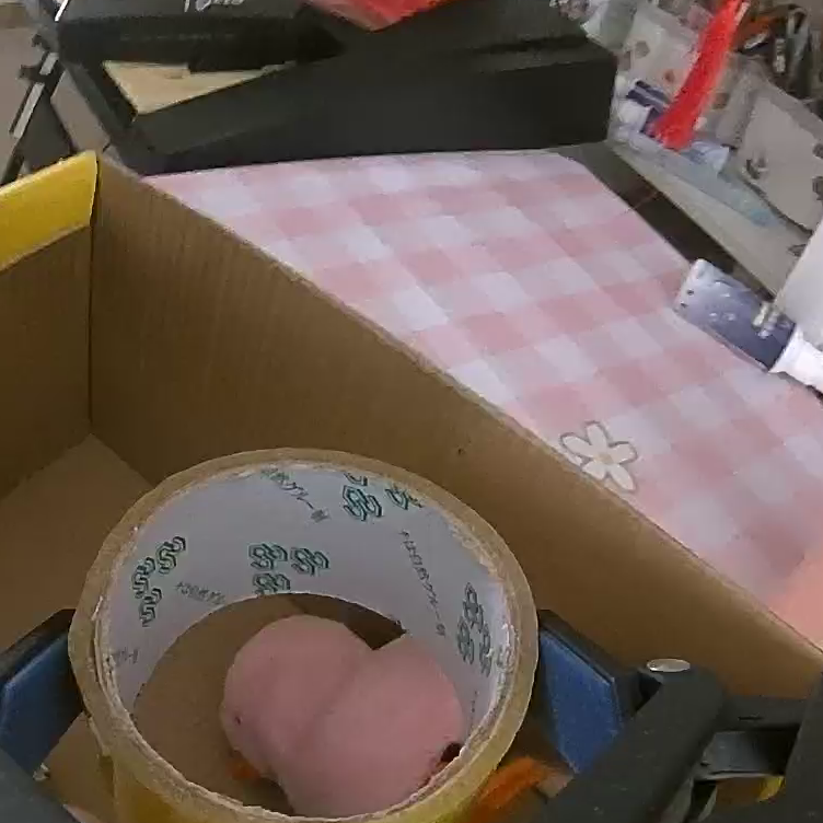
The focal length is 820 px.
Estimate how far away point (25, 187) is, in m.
0.197
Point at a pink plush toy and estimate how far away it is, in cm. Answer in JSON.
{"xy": [351, 726], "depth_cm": 17.8}
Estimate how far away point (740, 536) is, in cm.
31.9
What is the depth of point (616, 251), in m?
0.456
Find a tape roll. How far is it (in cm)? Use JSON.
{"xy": [254, 523], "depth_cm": 15.7}
